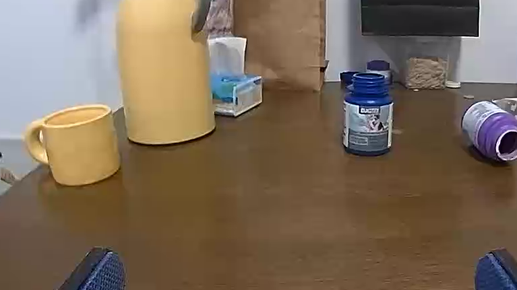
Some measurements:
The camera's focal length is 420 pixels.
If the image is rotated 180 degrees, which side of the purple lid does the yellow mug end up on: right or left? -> right
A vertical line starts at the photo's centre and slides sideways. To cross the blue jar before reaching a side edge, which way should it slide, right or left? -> right
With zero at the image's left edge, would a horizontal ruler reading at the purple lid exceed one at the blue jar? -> yes
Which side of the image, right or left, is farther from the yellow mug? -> right
